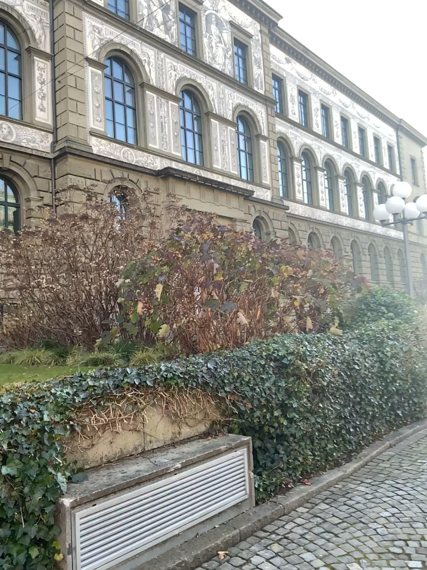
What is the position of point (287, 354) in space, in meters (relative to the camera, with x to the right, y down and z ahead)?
(0.76, 0.77, 4.84)

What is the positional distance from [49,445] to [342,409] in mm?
3232

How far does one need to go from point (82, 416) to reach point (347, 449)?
9.84ft

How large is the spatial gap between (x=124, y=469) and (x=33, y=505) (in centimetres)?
63

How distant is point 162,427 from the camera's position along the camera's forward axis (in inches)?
147

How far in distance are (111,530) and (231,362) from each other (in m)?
1.83

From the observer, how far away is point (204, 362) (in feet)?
13.7

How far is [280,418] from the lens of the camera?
4.39 metres

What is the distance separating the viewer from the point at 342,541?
329 centimetres

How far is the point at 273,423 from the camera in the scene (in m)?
4.39

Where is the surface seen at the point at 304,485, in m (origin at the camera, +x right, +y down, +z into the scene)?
(0.83, 1.85, 4.25)

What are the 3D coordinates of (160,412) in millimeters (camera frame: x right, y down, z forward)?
(-411, 1042, 3717)

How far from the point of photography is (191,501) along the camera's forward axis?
11.1ft

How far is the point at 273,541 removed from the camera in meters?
3.32

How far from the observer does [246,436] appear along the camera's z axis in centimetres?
420

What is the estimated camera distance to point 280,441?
4.47 m
